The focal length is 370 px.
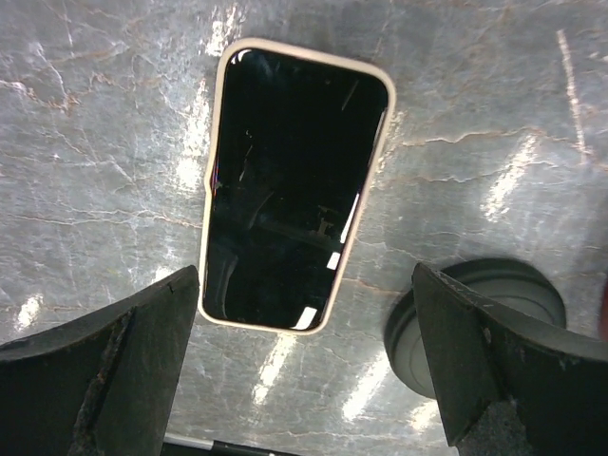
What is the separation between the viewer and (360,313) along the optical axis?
0.759ft

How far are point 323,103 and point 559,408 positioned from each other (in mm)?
130

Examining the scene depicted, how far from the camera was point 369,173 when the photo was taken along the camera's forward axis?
17.3cm

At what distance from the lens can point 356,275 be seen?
21.7 cm

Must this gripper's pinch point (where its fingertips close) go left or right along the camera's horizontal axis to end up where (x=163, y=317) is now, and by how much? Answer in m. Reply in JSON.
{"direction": "left", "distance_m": 0.044}

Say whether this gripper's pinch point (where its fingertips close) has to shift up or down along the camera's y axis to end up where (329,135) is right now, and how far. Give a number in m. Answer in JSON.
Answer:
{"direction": "up", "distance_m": 0.060}

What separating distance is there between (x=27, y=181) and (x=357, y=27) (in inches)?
6.72

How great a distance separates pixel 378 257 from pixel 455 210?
0.160 feet

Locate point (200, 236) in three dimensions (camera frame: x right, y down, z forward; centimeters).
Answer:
(-5.8, 0.3, 19.9)

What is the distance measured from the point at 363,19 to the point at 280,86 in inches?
1.73

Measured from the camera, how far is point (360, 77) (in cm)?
15.2

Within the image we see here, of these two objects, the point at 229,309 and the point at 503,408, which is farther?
the point at 229,309

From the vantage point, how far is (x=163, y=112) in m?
0.166

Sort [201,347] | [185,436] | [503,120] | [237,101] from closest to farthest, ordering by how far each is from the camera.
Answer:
1. [237,101]
2. [503,120]
3. [201,347]
4. [185,436]

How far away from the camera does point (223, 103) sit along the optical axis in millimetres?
154

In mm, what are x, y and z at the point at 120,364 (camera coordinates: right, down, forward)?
(-46, 32, 89)

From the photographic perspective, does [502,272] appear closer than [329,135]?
No

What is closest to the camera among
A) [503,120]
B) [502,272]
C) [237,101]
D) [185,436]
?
[237,101]

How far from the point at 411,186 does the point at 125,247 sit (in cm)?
15.5

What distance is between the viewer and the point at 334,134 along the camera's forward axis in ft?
0.534

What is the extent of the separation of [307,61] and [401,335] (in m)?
0.161

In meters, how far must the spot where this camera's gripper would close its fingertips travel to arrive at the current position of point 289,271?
0.053

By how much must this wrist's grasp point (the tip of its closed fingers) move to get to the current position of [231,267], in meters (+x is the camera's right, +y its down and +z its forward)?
(-0.039, 0.001, 0.046)

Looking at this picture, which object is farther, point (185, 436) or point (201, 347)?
point (185, 436)

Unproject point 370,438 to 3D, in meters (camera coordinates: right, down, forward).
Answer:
(0.049, 0.170, 0.300)

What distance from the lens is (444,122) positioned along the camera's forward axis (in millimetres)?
174

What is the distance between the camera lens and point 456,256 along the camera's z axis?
0.701ft
